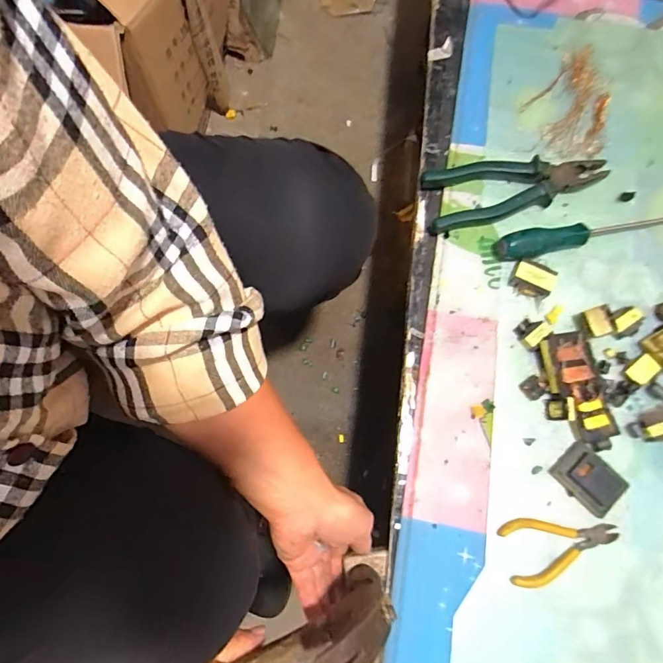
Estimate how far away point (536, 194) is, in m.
0.466
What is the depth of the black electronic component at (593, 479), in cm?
40.0
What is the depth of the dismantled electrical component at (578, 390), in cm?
41.9
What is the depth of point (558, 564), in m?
0.385
